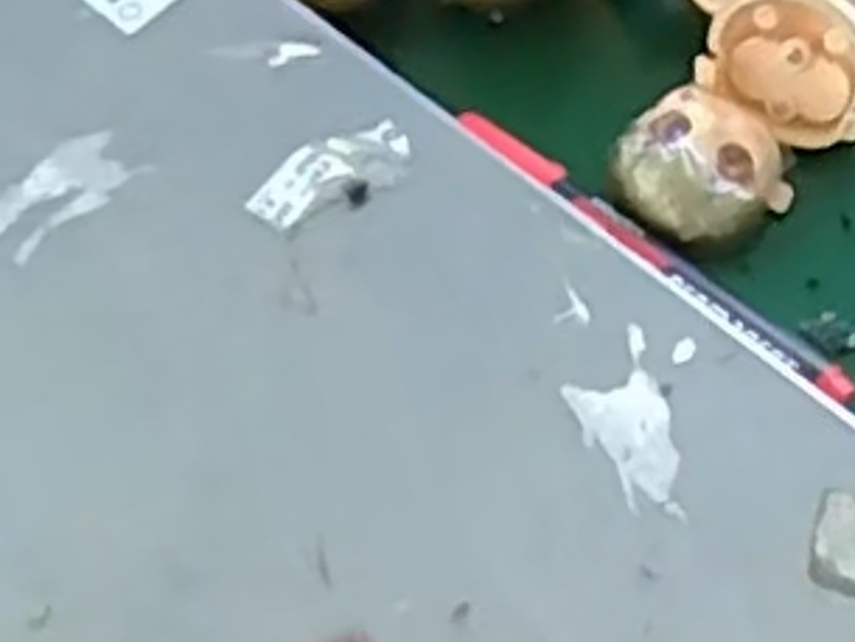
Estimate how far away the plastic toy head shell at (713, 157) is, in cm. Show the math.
Edges: (650, 106), (747, 236)
Real size ≈ 4.8 cm
Size in pixels = √((747 - 650)² + (236 - 106)²) = 162 px
Focal length ≈ 1580 px
Distance = focal length × real size / size in pixels = 1580 × 4.8 / 162 = 46.8 cm
